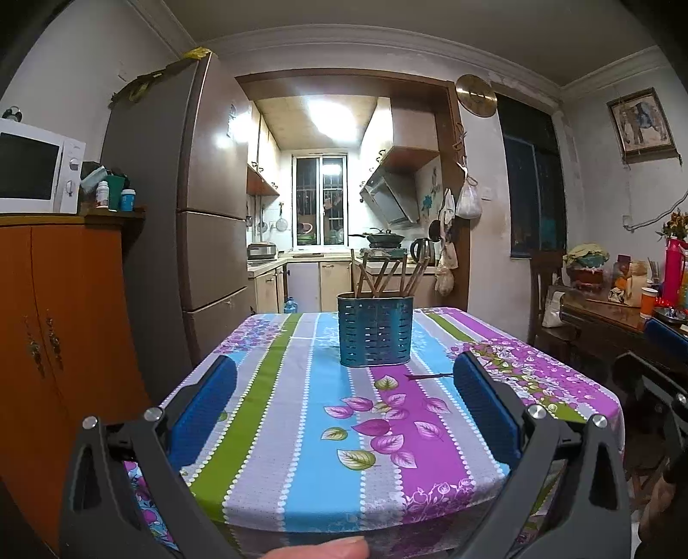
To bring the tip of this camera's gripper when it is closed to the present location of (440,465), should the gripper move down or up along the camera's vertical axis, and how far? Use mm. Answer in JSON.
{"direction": "down", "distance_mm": 169}

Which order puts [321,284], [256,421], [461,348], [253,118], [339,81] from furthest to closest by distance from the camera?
1. [321,284]
2. [253,118]
3. [339,81]
4. [461,348]
5. [256,421]

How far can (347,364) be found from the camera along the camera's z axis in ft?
1.691

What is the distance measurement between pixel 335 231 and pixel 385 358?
11.024 feet

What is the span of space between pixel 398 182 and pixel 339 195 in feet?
4.908

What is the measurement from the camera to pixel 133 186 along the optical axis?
0.736 metres

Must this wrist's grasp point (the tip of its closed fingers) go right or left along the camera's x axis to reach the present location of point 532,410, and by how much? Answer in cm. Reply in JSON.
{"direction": "right", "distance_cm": 6.3}

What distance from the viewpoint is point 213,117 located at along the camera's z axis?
0.804 m

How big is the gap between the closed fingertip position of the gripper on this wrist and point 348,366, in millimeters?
401

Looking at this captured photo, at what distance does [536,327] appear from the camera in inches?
61.08

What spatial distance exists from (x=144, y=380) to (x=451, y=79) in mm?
2511

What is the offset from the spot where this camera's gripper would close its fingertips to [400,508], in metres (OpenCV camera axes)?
(0.054, 0.181, 0.051)

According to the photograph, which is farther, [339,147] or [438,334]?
[339,147]

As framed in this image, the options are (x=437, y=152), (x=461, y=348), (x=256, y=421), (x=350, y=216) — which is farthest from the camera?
(x=350, y=216)

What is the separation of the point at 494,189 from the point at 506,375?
1499 mm

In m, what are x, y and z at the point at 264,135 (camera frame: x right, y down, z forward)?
(-0.836, -1.557, 2.353)

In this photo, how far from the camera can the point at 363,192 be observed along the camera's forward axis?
3.306m

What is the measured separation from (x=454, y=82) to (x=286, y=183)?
2.643m

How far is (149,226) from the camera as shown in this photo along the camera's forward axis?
756 millimetres

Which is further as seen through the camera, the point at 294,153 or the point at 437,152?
the point at 294,153

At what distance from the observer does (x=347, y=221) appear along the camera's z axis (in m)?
3.671

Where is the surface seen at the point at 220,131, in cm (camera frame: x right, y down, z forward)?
(-52.2, -64.4, 88.7)

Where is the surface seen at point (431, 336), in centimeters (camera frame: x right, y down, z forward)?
(22.5, 13.4, 65.0)

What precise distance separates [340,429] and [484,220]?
5.254ft

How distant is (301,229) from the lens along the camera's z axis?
366.6cm

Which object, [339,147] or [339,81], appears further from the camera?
[339,147]

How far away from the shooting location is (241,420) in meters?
0.324
